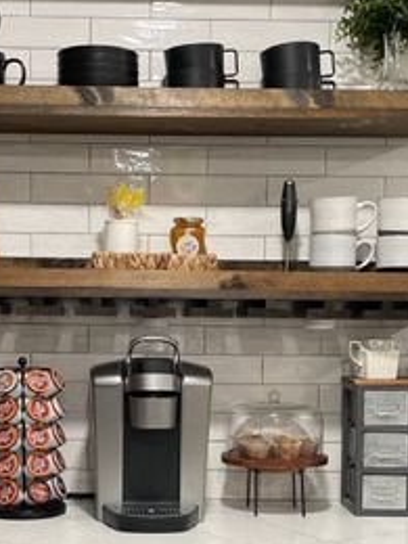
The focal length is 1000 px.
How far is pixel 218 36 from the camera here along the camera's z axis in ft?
8.31

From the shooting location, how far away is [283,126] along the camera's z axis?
2359mm

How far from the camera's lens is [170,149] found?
251cm

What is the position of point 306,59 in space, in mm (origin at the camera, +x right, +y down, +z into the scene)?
(223, -462, 2320)

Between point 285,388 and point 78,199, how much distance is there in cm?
69

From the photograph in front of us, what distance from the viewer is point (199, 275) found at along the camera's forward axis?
2.23m

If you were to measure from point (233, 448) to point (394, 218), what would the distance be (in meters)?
0.64

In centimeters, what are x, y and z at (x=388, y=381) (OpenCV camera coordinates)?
(42, 25, 233)

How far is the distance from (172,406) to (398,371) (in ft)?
2.22

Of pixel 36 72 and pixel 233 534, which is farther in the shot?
pixel 36 72

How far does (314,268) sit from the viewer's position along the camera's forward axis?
7.72 ft

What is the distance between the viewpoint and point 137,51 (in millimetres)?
2514

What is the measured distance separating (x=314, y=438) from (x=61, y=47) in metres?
1.13

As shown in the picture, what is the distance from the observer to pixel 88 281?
2208 mm

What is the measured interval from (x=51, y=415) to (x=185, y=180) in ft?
2.24

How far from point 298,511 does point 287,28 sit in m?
1.16

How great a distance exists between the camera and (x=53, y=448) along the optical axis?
7.21 feet

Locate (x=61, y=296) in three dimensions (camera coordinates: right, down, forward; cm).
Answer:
(-32, 5, 222)

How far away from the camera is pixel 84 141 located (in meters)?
2.49
